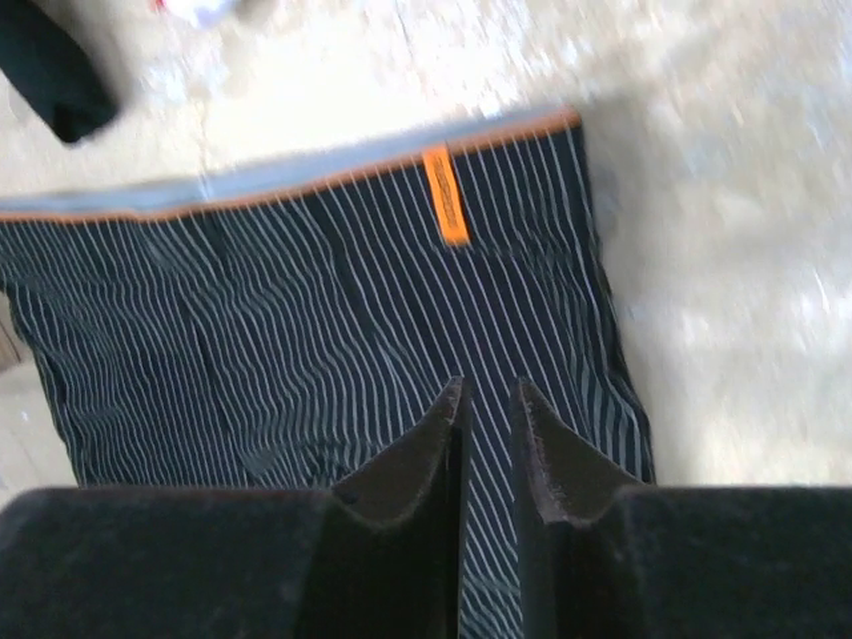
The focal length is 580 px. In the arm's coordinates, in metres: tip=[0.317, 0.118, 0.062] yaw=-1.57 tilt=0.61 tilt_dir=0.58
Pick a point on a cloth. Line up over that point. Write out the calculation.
Cloth: pixel (44, 65)
Where the gripper would land: (545, 320)
Gap right in the picture ≈ -0.176 m
Gap up in the picture ≈ 0.080 m
Picture right, in the arm's axes = (cos(yaw), sin(yaw)) = (cos(-1.57), sin(-1.57)) = (0.001, -1.000)
Picture up, in the arm's axes = (-sin(yaw), cos(yaw)) = (1.000, 0.001)
Move = gap right × picture right + gap up × picture up = -0.176 × (0.001, -1.000) + 0.080 × (1.000, 0.001) = (0.080, 0.176) m
New position = tip + move = (0.317, 0.118) + (0.080, 0.176) = (0.397, 0.294) m
Distance to move = √(0.080² + 0.176²) = 0.193 m
Lined up before the move (within 0.02 m)? 0.193 ≥ 0.02, so no
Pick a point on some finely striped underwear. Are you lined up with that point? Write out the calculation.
Finely striped underwear: pixel (256, 306)
Where the gripper would land: (545, 320)
Gap right in the picture ≈ -0.122 m
Gap up in the picture ≈ -0.010 m (as if seen from straight overhead; perspective puts the point's pixel above the landing spot)
Picture right, in the arm's axes = (cos(yaw), sin(yaw)) = (cos(-1.57), sin(-1.57)) = (0.001, -1.000)
Picture up, in the arm's axes = (-sin(yaw), cos(yaw)) = (1.000, 0.001)
Move = gap right × picture right + gap up × picture up = -0.122 × (0.001, -1.000) + (-0.010) × (1.000, 0.001) = (-0.010, 0.122) m
New position = tip + move = (0.317, 0.118) + (-0.010, 0.122) = (0.307, 0.240) m
Distance to move = √((-0.010)² + 0.122²) = 0.122 m
Lined up (within 0.02 m)? 0.122 ≥ 0.02, so no
